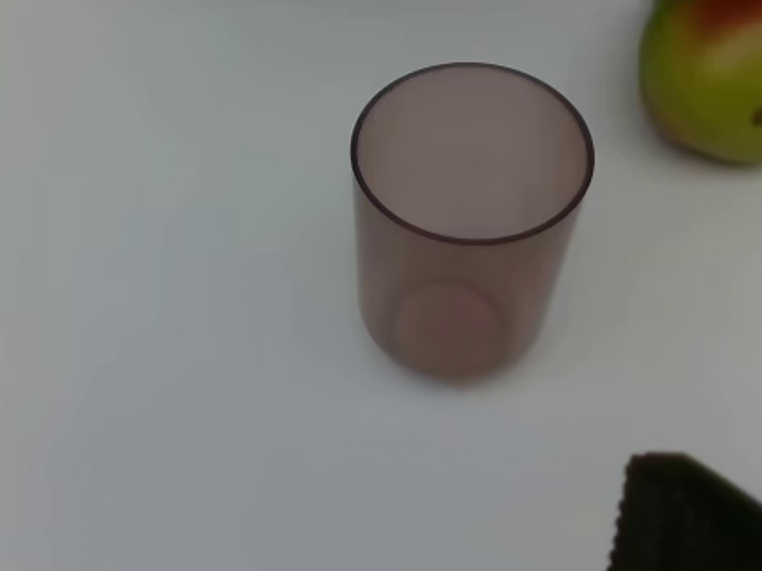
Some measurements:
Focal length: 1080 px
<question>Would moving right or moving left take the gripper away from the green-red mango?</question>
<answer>left</answer>
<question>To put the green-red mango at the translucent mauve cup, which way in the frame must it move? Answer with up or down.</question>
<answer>down</answer>
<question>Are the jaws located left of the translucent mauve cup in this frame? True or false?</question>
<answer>true</answer>
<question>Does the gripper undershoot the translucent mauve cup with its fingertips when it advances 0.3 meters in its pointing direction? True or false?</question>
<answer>false</answer>
